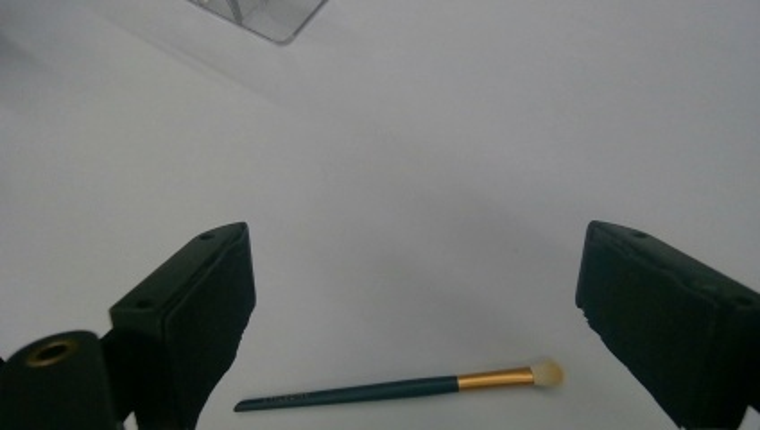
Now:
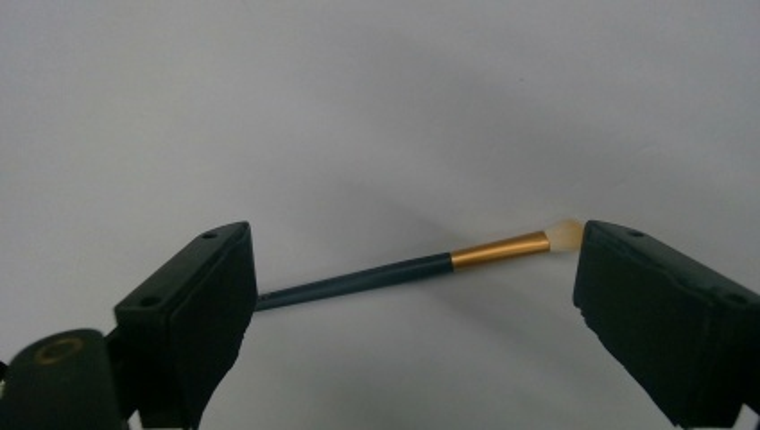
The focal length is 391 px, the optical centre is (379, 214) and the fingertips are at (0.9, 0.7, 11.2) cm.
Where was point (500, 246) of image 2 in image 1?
[495, 375]
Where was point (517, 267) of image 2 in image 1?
[508, 395]
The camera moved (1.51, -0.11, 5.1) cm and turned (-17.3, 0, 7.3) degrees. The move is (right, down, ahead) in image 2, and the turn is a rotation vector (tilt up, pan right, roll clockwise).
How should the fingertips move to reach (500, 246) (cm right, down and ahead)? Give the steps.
Match in image 1: (495, 375)
Lens distortion: small, but the shift is too small to rely on once the turn is undone
Estimated depth ≈ 14.2 cm
Right of the camera = (x − centre x) × depth ÷ focal length = (500 − 379) × 14.2 ÷ 391 = 4.4 cm
Down from the camera = (y − centre y) × depth ÷ focal length = (246 − 214) × 14.2 ÷ 391 = 1.2 cm
Offset = (right, down, depth) − fingertips = (4.4, 1.2, 14.2) − (0.9, 0.7, 11.2) = (3.5, 0.5, 3.0) cm
Is that point where the fingertips would close? no
